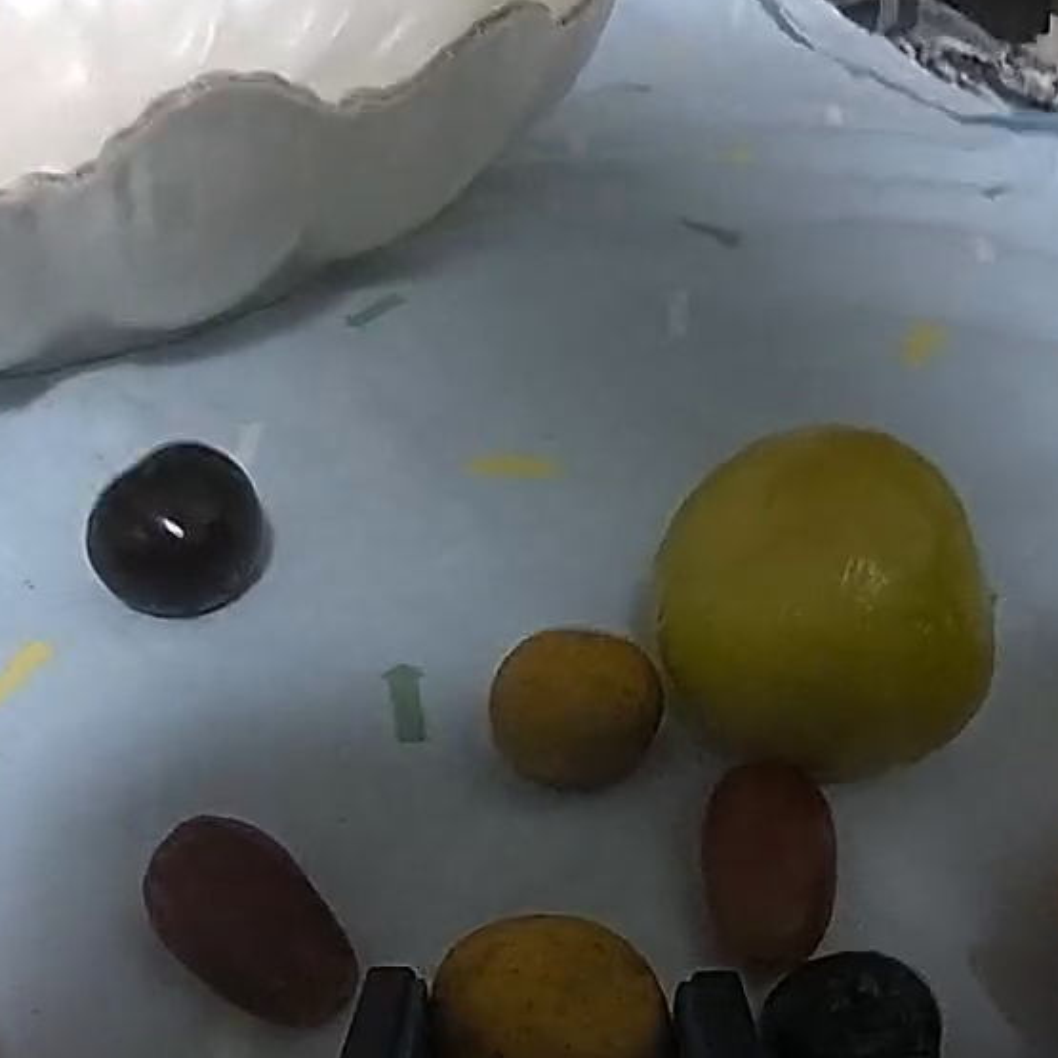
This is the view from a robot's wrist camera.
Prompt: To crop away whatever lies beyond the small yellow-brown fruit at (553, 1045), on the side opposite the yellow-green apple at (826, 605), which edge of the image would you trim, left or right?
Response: left

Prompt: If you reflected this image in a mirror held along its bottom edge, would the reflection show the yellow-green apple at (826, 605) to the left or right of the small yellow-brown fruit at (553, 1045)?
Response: right

